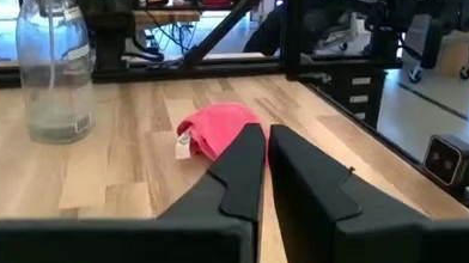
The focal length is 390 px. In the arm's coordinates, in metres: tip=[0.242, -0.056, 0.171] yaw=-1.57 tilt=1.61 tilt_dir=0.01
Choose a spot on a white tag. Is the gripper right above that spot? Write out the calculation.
White tag: pixel (184, 140)
Going straight down, the gripper lands: below the picture
Offset right in the picture ≈ -0.070 m
Offset up in the picture ≈ 0.352 m
Picture right, in the arm's axes = (cos(yaw), sin(yaw)) = (cos(-1.57), sin(-1.57)) = (0.001, -1.000)
Picture up, in the arm's axes = (-sin(yaw), cos(yaw)) = (1.000, 0.001)
Move = offset right × picture right + offset up × picture up = -0.070 × (0.001, -1.000) + 0.352 × (1.000, 0.001) = (0.352, 0.070) m
Goal = tip + move = (0.242, -0.056) + (0.352, 0.070) = (0.594, 0.014) m
Length of the move = √(0.352² + 0.070²) = 0.359 m
Lined up (within 0.02 m)? 0.359 ≥ 0.02, so no
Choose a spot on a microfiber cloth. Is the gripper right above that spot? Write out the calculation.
Microfiber cloth: pixel (213, 126)
Going straight down, the gripper lands: below the picture
Offset right in the picture ≈ -0.033 m
Offset up in the picture ≈ 0.352 m
Picture right, in the arm's axes = (cos(yaw), sin(yaw)) = (cos(-1.57), sin(-1.57)) = (0.001, -1.000)
Picture up, in the arm's axes = (-sin(yaw), cos(yaw)) = (1.000, 0.001)
Move = offset right × picture right + offset up × picture up = -0.033 × (0.001, -1.000) + 0.352 × (1.000, 0.001) = (0.352, 0.033) m
Goal = tip + move = (0.242, -0.056) + (0.352, 0.033) = (0.594, -0.023) m
Length of the move = √(0.352² + 0.033²) = 0.354 m
Lined up (within 0.02 m)? 0.354 ≥ 0.02, so no
